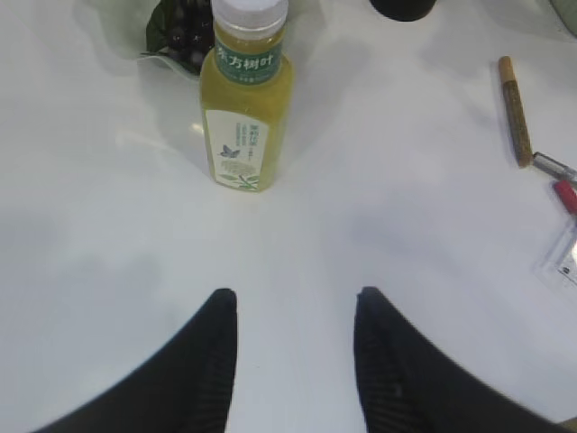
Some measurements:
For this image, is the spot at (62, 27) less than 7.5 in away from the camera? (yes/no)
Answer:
No
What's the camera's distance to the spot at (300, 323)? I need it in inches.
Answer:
14.5
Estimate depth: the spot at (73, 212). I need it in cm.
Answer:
38.2
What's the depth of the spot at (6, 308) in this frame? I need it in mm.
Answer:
349
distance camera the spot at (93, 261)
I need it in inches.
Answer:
14.5
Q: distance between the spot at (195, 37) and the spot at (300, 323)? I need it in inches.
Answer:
10.6
